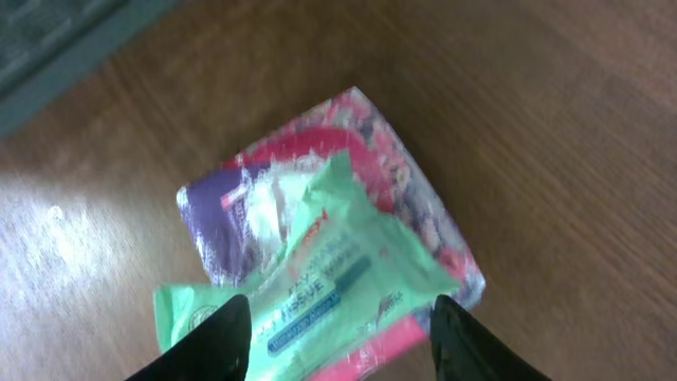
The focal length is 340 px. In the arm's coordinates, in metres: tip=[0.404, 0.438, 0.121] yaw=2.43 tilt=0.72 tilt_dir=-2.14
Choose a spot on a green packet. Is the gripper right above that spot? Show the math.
Green packet: pixel (358, 274)
Where the gripper would land: (346, 309)
Offset right in the image: about 0.005 m
Offset up in the image: about 0.013 m
Image right, in the arm's axes = (cos(yaw), sin(yaw)) = (cos(2.43), sin(2.43)) = (-0.757, 0.653)
Image up, in the arm's axes = (-sin(yaw), cos(yaw)) = (-0.653, -0.757)
Move = offset right * image right + offset up * image up = 0.005 * (-0.757, 0.653) + 0.013 * (-0.653, -0.757) = (-0.012, -0.007) m
Goal = tip + move = (0.404, 0.438) + (-0.012, -0.007) = (0.392, 0.431) m
Distance to move = sqrt((-0.012)^2 + (-0.007)^2) = 0.014 m
Lined up (within 0.02 m)? 0.014 < 0.02, so yes
